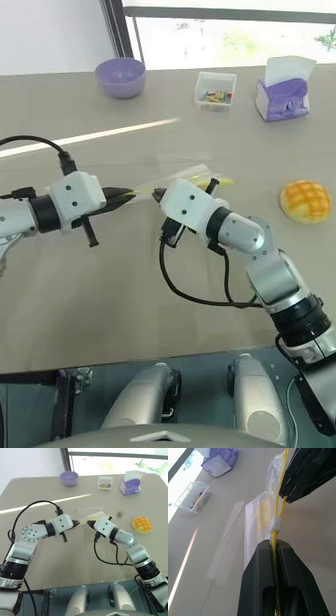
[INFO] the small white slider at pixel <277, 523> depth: 9.5 centimetres.
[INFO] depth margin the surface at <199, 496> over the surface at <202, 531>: 9.3 centimetres.
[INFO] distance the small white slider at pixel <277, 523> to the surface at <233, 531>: 19.0 centimetres.
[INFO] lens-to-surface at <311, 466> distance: 8.3 centimetres.
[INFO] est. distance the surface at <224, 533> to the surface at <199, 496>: 22.9 centimetres.
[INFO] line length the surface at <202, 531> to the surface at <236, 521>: 12.0 centimetres.
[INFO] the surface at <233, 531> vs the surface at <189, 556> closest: The surface at <233, 531>.
